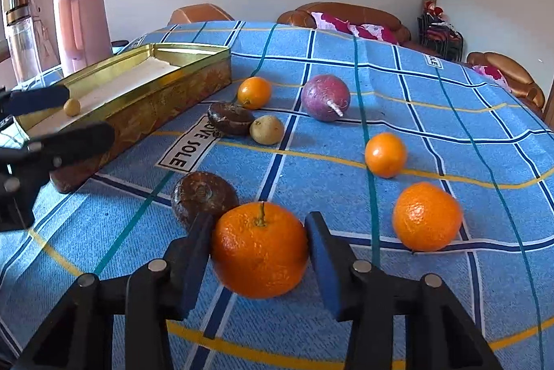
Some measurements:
### Rotate this image 180 degrees: would the purple fruit at column 325, row 94 then appear lower than the orange at column 260, row 244?
Yes

### In a camera coordinate system whose z axis points into the scene, would the purple fruit at column 325, row 94 sit at a lower z than the orange at column 260, row 244?
No

